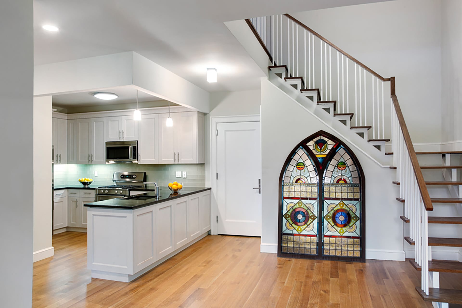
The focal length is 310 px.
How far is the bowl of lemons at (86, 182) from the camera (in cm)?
618.0
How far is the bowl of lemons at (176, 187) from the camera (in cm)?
482.0
